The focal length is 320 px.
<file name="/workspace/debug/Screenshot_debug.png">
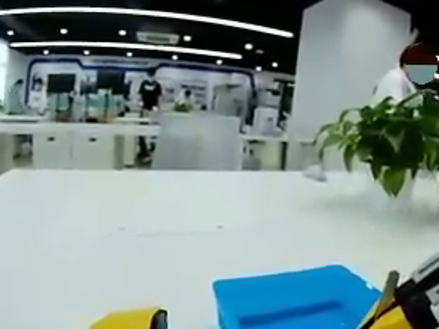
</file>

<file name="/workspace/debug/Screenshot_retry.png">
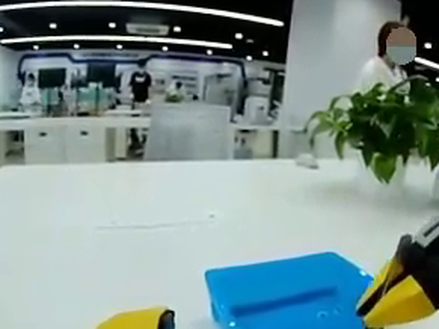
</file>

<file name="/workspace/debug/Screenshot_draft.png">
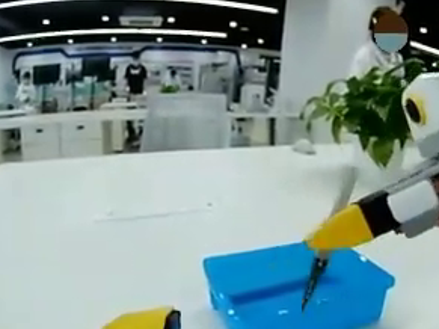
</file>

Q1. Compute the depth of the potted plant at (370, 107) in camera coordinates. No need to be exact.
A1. About 0.69m.

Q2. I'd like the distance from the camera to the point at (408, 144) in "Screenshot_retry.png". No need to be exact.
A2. About 0.66m.

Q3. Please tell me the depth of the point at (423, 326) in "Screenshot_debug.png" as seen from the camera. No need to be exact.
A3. About 0.17m.

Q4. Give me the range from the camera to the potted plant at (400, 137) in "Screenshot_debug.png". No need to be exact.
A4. About 0.63m.

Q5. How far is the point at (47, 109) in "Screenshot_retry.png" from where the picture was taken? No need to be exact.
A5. About 4.73m.

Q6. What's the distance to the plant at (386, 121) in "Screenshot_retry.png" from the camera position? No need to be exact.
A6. About 0.66m.

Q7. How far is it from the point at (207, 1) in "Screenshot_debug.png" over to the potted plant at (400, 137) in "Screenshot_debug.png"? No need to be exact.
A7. About 4.39m.

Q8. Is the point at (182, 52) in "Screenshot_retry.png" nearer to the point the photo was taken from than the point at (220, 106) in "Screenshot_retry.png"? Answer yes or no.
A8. No.

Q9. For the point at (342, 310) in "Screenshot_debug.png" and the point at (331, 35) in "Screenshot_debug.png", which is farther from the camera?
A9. The point at (331, 35) in "Screenshot_debug.png".

